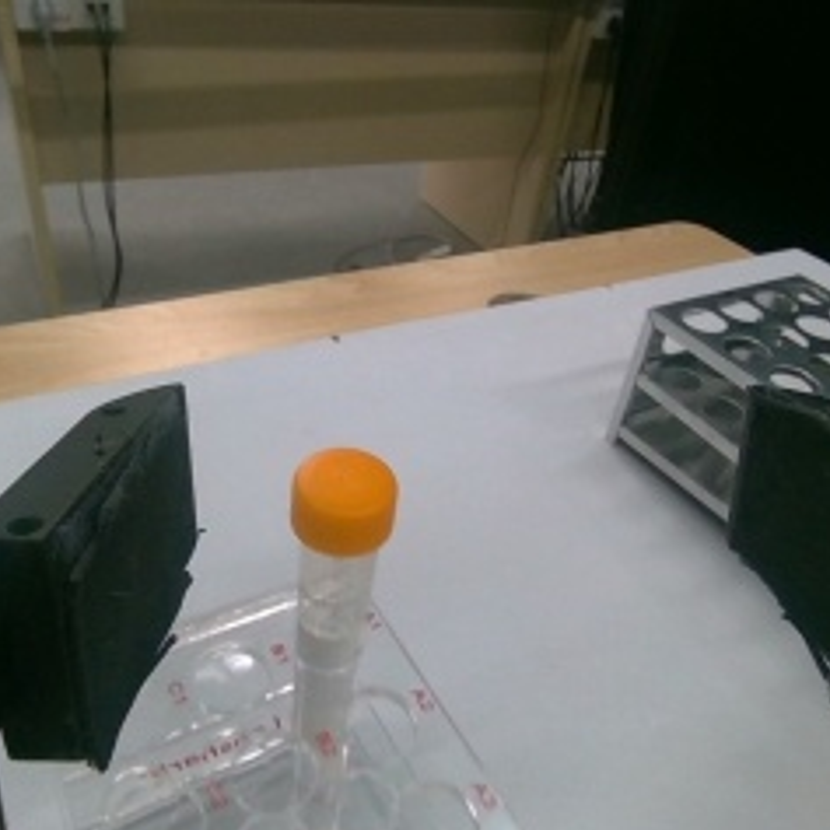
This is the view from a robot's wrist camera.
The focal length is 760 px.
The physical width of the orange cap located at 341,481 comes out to 0.8 inches.
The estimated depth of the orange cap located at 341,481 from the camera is 5.8 inches.
